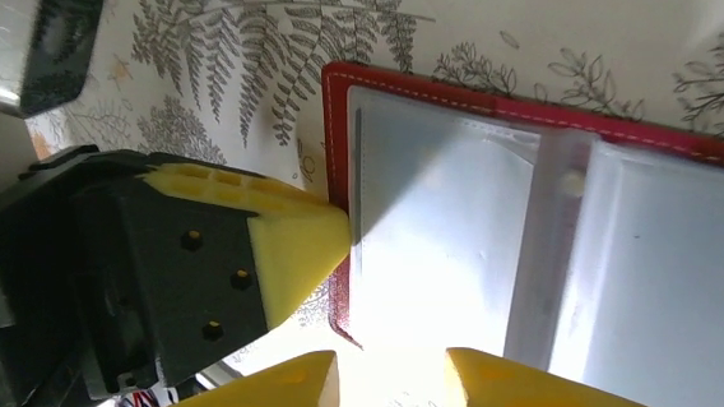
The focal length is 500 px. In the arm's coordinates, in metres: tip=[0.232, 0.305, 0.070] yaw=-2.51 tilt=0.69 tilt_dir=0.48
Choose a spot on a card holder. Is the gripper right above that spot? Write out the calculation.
Card holder: at (459, 209)
Spot straight below the gripper: (509, 270)
Offset right in the picture ~ -0.018 m
Offset up in the picture ~ 0.012 m
Picture right, in the arm's axes = (cos(yaw), sin(yaw)) = (cos(-2.51), sin(-2.51)) = (-0.807, -0.590)
Picture up, in the arm's axes = (-sin(yaw), cos(yaw)) = (0.590, -0.807)
Move = offset right * picture right + offset up * picture up = -0.018 * (-0.807, -0.590) + 0.012 * (0.590, -0.807) = (0.022, 0.001) m
Target = tip + move = (0.232, 0.305) + (0.022, 0.001) = (0.254, 0.306) m
Length of the move = sqrt(0.022**2 + 0.001**2) = 0.022 m
Lined up (within 0.02 m)? 0.022 >= 0.02, so no
